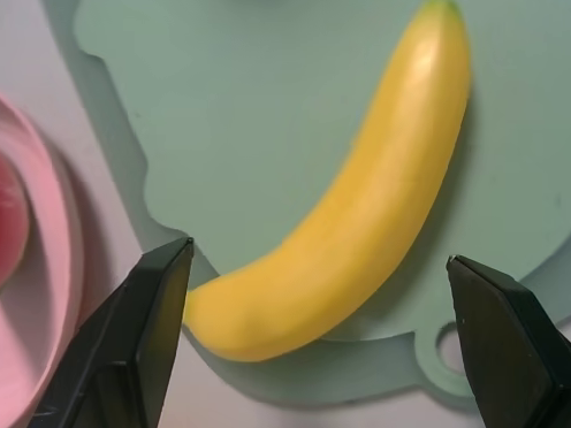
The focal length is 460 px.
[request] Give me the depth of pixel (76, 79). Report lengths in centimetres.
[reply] Roughly 23.5 cm.
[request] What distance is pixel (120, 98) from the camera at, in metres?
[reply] Depth: 0.223 m.
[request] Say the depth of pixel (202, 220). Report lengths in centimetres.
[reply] That's 20.1 cm.
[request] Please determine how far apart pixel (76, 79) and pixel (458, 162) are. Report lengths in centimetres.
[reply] Close to 19.0 cm.
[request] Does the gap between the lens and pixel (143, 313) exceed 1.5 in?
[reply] yes
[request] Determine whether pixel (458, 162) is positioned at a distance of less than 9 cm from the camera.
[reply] no
